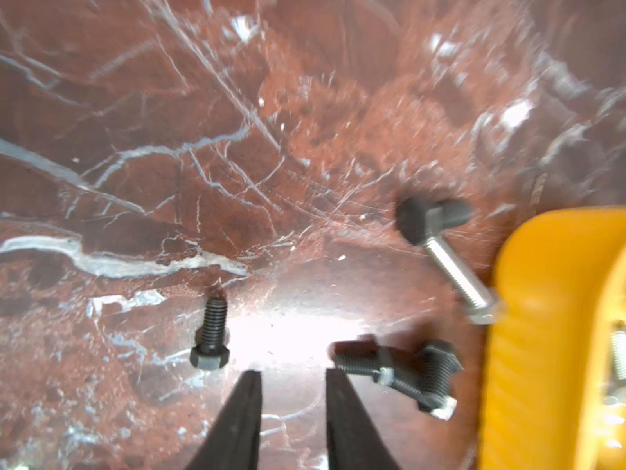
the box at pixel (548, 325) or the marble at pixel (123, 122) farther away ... The box.
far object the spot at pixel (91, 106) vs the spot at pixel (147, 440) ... The spot at pixel (147, 440).
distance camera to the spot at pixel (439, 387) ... 15.6cm.
